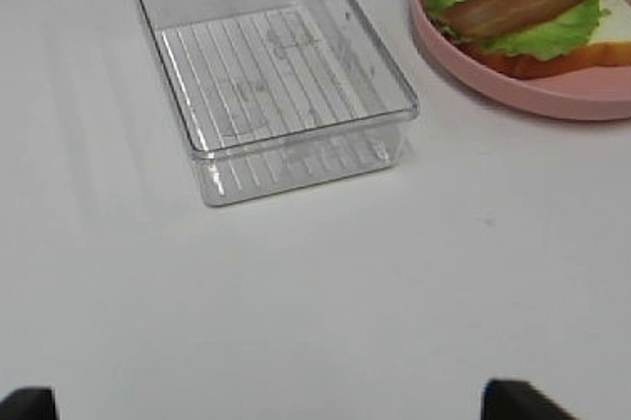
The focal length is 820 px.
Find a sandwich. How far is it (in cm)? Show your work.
Location: (533, 12)
Opposite edges: (433, 21), (629, 4)
Apparent size = √((629 - 433)² + (21 - 4)²) = 197 px
True size ≈ 13.6 cm
Distance from the camera = focal length · true size / apparent size = 820 · 13.6 / 197 = 56.6 cm
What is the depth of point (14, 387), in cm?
40.2
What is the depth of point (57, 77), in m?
0.550
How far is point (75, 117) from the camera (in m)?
0.525
